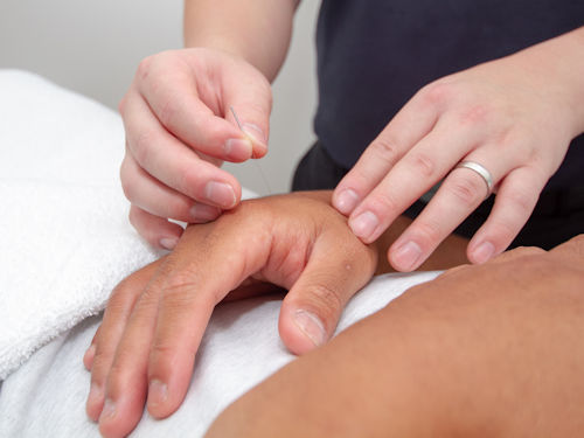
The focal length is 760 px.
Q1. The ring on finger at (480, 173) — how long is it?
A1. approximately 20 mm

